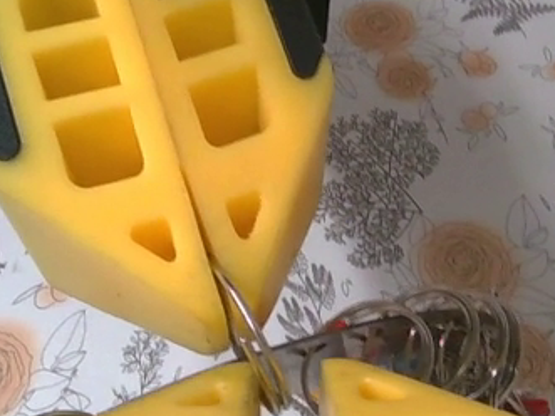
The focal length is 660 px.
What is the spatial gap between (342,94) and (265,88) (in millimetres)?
237

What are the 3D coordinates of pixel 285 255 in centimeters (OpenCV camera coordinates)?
(0.1, 0.7, 9.6)

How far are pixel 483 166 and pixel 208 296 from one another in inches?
9.31

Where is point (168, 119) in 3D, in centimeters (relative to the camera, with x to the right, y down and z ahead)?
(-1.5, -1.2, 9.1)

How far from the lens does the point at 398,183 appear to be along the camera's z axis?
0.294 metres

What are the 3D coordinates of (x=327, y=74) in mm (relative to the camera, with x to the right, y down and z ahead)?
(8, -20, 97)

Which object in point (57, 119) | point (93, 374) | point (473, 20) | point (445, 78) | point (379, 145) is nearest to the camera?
point (57, 119)

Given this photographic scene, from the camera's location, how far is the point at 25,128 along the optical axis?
0.286ft

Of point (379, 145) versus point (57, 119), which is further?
point (379, 145)

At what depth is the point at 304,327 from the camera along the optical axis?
0.261m

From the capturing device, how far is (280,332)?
0.856 ft

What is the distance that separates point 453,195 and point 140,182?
0.224 metres

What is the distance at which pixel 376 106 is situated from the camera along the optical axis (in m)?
0.320

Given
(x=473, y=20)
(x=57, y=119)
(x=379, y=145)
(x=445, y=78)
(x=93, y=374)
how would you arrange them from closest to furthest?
(x=57, y=119)
(x=93, y=374)
(x=379, y=145)
(x=445, y=78)
(x=473, y=20)

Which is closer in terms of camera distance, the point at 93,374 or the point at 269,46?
the point at 269,46

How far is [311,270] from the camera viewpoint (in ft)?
0.899

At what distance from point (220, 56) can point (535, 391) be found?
7.91 inches

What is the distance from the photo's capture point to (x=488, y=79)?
32.5 centimetres

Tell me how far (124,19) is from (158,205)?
2.7 centimetres

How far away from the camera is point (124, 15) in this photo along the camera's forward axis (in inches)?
3.60

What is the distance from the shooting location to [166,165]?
89mm

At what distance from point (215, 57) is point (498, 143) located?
0.782 ft

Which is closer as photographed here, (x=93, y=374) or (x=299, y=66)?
(x=299, y=66)
